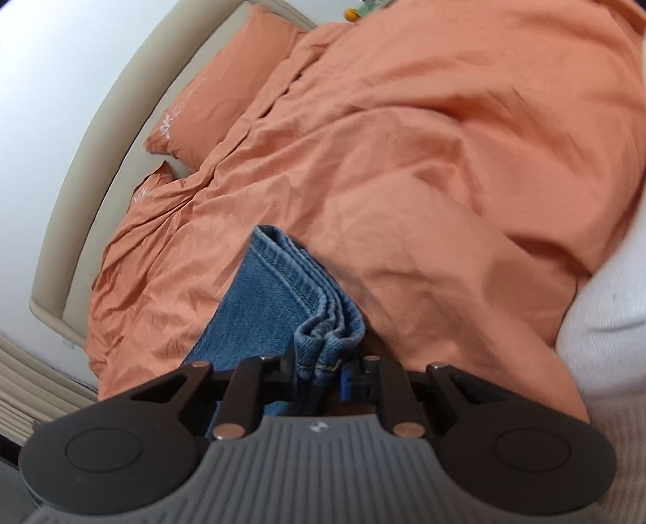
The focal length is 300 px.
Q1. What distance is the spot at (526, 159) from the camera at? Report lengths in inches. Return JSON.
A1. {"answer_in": 4.1}

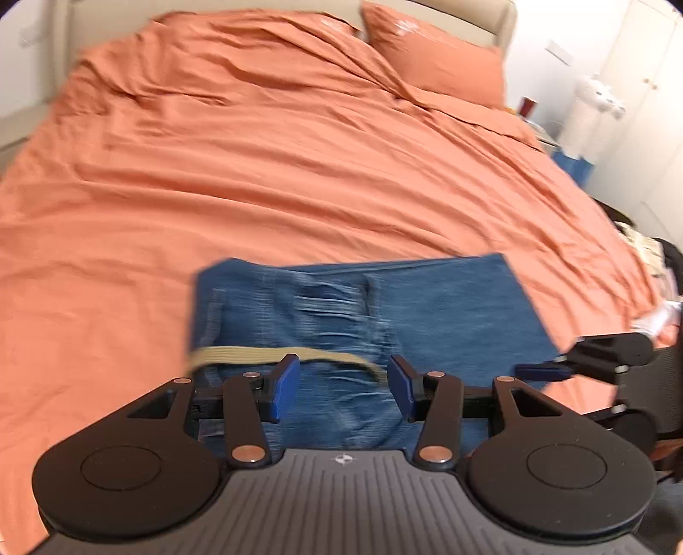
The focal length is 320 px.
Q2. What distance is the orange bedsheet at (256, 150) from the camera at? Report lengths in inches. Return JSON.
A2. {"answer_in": 19.8}

